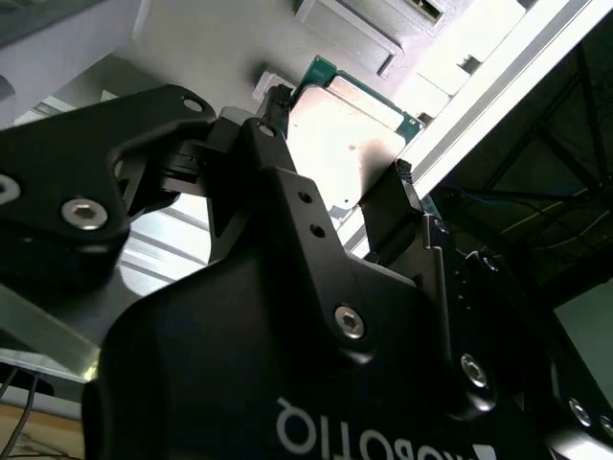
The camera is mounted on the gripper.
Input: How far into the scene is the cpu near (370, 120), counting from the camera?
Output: 14.6 cm.
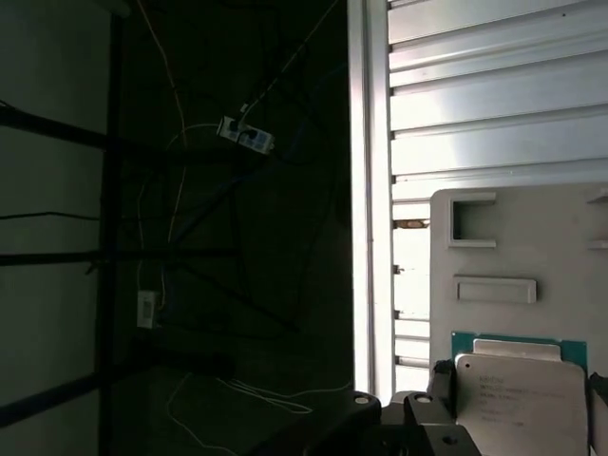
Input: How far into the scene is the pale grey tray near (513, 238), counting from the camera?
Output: 26.7 cm.
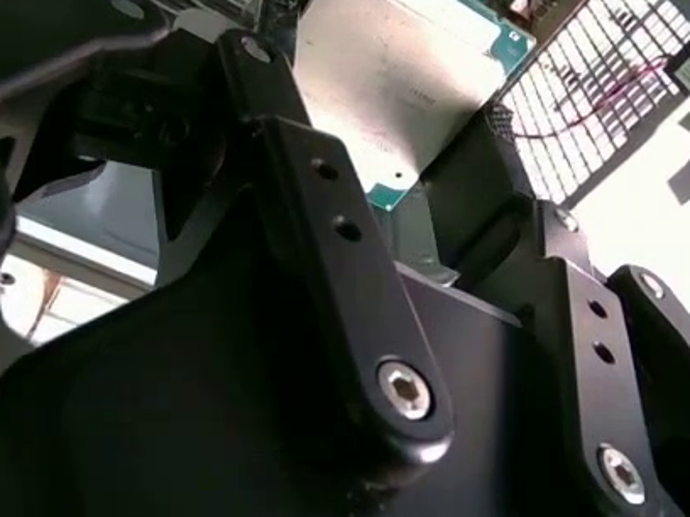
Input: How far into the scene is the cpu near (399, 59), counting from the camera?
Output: 14.5 cm.
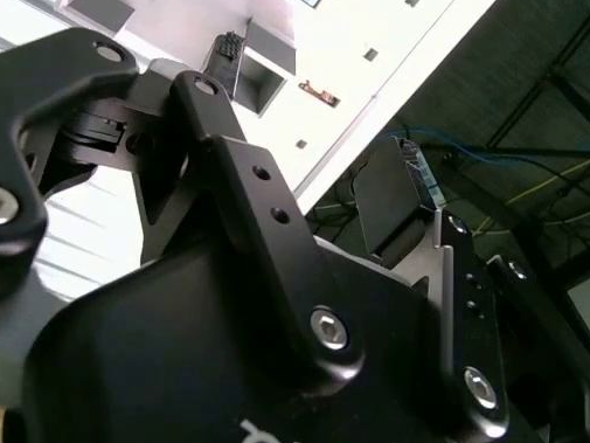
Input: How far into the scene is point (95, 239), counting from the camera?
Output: 41.3 cm.
